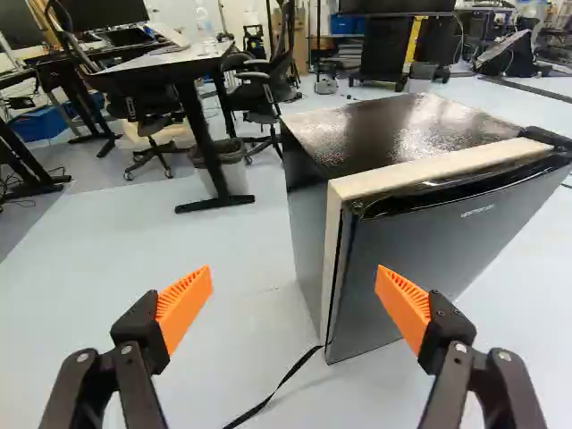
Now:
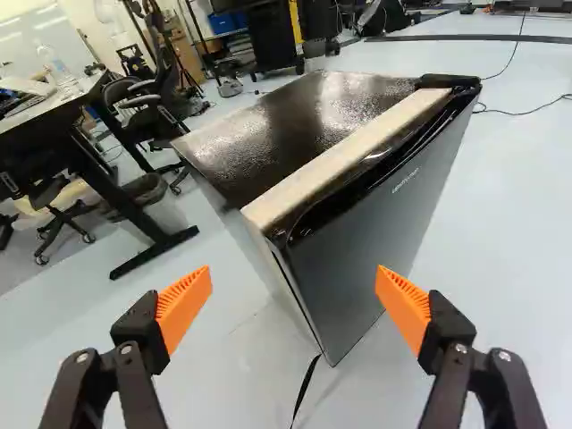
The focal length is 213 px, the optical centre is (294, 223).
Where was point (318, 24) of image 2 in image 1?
[435, 48]
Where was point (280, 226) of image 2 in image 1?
[358, 201]
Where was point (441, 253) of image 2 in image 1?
[480, 313]
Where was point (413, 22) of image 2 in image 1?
[539, 74]
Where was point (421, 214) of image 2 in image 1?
[476, 255]
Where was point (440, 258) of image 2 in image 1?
[476, 317]
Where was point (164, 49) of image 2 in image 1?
[288, 37]
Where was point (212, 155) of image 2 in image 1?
[313, 134]
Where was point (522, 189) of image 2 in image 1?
out of view
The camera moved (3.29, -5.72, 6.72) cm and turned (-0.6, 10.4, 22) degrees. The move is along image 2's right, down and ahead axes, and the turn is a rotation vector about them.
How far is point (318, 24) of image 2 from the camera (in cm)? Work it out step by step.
Match in image 1: (435, 48)
Lens distortion: small
With the camera's turn undone = (435, 48) rotated by (0.6, -10.4, -22) degrees = (318, 26)
Shift in y = 26 - 24 = 2 px, too small to triangulate
Estimated depth: about 359.1 cm
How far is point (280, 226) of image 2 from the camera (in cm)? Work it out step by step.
Match in image 1: (358, 201)
Lens distortion: small
With the camera's turn undone = (358, 201) rotated by (0.6, -10.4, -22) degrees = (306, 185)
Shift in y = 185 - 226 = -41 px
Pixels from centre = 185 - 223 = -38 px
Depth = (focal length * move down - pixels from centre * move ahead) / shift = (213 * (-5.72) - (-38) * 6.72) / (-41) = (-1218.36 - (-255.36)) / (-41) = -963 / (-41) = 23.5 cm
